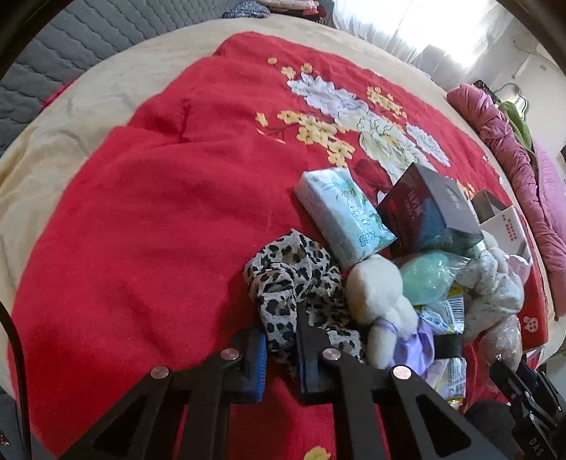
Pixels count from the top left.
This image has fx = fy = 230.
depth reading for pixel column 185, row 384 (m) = 0.058
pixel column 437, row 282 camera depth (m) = 0.144
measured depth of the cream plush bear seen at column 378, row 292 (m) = 0.119
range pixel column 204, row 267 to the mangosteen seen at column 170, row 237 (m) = No mangosteen in this image.
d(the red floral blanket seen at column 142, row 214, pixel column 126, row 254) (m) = 0.030
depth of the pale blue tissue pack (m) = 0.153
